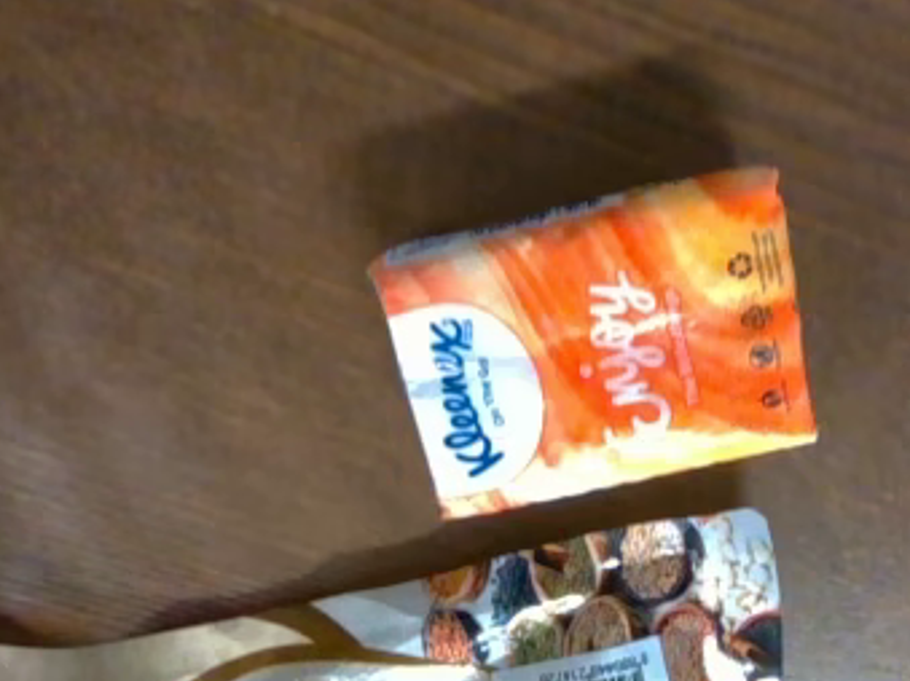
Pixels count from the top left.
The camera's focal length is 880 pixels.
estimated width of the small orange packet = 7 centimeters.
